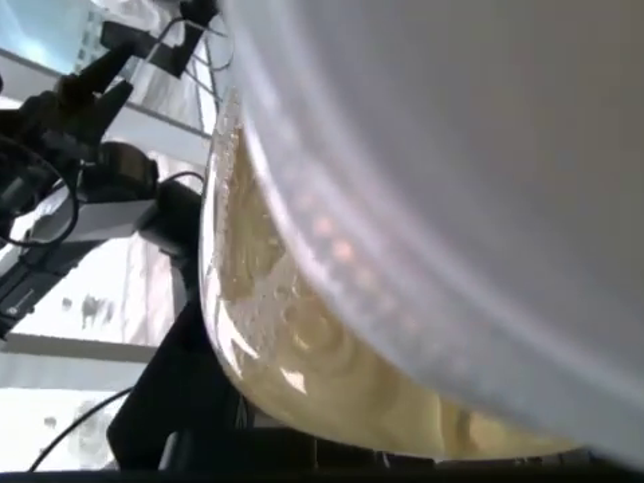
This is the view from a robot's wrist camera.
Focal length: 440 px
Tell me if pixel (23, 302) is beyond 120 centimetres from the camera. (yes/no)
No.
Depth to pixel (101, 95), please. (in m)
Around 0.489 metres.
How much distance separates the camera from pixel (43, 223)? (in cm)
Around 54.9 centimetres.
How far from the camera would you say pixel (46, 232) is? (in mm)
Around 555 millimetres.
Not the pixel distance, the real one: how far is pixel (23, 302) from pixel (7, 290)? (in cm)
Around 2.7 centimetres.
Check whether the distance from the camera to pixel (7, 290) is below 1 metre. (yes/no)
Yes.
